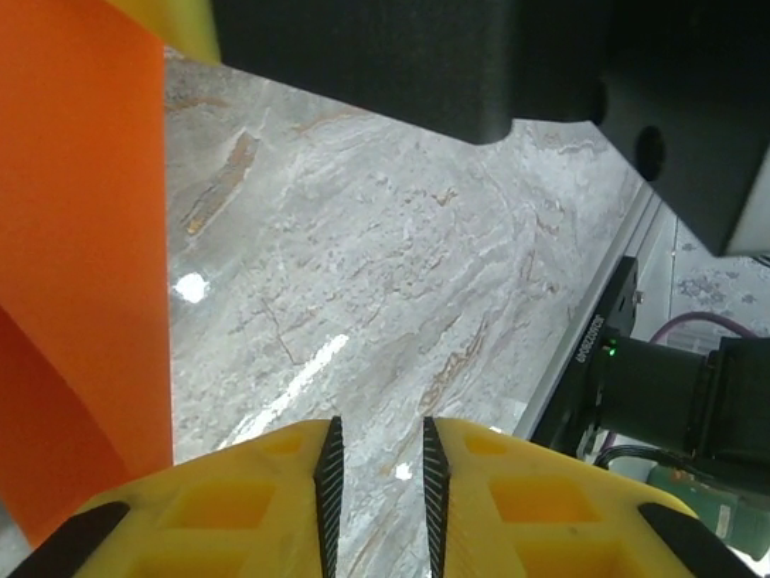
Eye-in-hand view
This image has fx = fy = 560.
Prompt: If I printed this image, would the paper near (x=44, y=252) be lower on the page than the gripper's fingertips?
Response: No

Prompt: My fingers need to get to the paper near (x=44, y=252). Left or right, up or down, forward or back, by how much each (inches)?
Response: Left: 2.0 inches, up: 1.3 inches, forward: 0.2 inches

